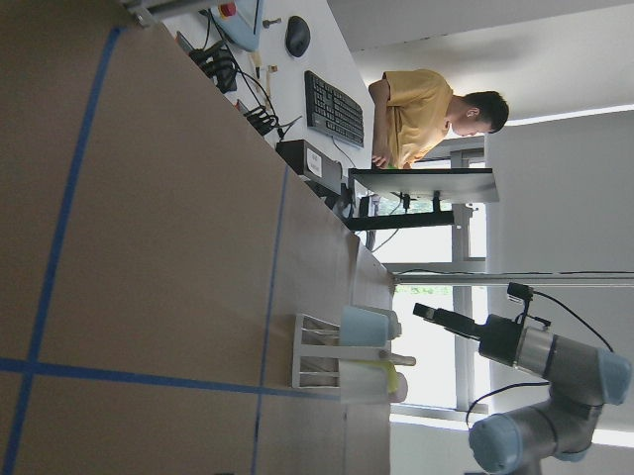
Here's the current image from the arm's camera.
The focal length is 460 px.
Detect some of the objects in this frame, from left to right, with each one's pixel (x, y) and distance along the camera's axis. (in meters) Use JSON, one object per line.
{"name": "black computer mouse", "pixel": [298, 36], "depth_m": 1.104}
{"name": "black box", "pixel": [310, 164], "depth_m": 1.041}
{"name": "black computer keyboard", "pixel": [330, 111], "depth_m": 1.306}
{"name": "light blue cup", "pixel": [359, 327], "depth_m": 0.826}
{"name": "black computer monitor", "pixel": [450, 185], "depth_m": 1.110}

